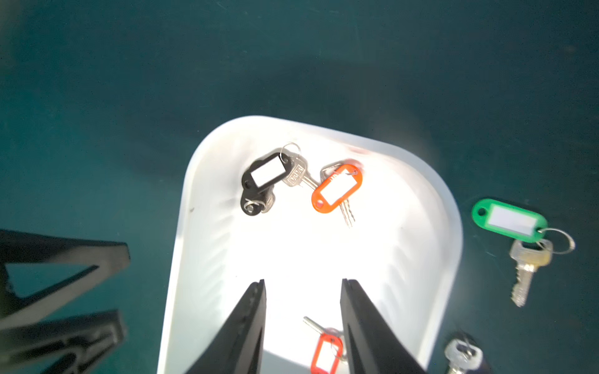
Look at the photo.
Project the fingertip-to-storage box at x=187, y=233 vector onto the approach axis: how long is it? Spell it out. Two inches
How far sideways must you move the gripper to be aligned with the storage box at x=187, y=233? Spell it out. Left three inches
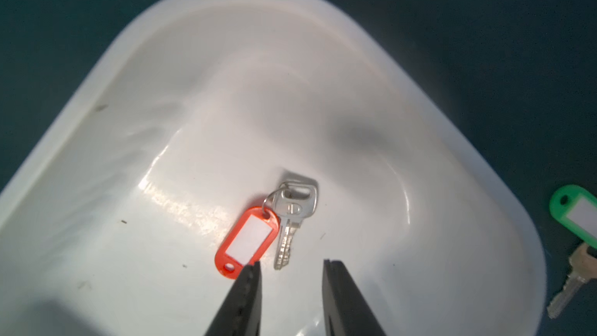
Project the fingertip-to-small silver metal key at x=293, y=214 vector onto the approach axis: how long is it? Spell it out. Two inches
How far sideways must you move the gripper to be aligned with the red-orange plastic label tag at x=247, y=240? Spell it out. Left one inch
